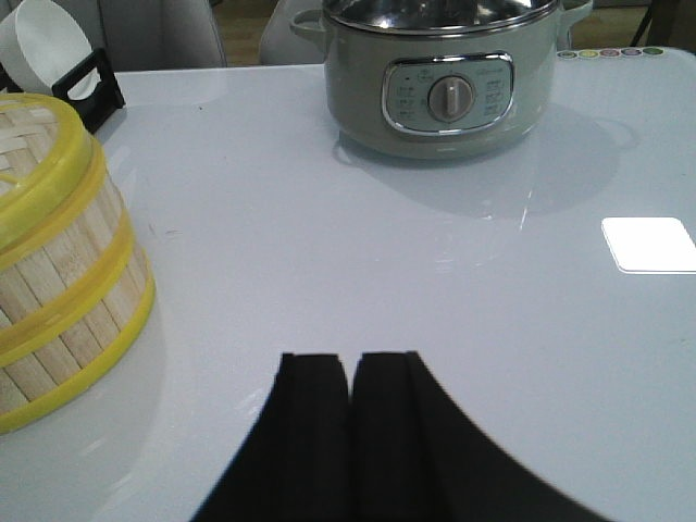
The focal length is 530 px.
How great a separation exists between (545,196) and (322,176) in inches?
8.72

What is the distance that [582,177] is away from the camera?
0.527 metres

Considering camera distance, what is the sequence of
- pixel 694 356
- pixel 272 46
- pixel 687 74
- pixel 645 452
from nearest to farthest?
pixel 645 452
pixel 694 356
pixel 687 74
pixel 272 46

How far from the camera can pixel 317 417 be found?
9.1 cm

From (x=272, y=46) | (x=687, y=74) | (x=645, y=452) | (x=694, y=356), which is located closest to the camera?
(x=645, y=452)

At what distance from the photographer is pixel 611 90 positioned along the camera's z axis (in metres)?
0.659

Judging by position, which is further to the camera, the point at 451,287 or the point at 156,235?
the point at 156,235

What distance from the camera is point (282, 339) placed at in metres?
0.398

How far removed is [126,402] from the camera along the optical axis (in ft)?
1.206

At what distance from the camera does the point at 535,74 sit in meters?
0.513

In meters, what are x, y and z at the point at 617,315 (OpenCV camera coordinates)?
(0.197, 0.049, 0.390)

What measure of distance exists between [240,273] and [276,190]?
0.125 meters

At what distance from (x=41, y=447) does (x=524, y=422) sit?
306mm

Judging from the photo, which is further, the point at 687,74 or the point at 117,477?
the point at 687,74

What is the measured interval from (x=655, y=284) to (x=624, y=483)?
0.563 feet

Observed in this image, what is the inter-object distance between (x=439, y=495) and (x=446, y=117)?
45.8cm

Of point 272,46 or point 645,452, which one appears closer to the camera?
point 645,452

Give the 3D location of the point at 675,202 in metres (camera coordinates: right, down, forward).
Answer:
(0.298, -0.041, 0.486)

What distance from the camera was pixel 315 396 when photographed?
0.097 meters

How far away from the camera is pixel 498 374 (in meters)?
0.358

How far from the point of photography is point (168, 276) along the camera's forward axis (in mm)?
462

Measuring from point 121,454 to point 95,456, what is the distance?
16 millimetres

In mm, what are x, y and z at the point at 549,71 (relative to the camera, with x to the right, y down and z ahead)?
(204, -176, 536)
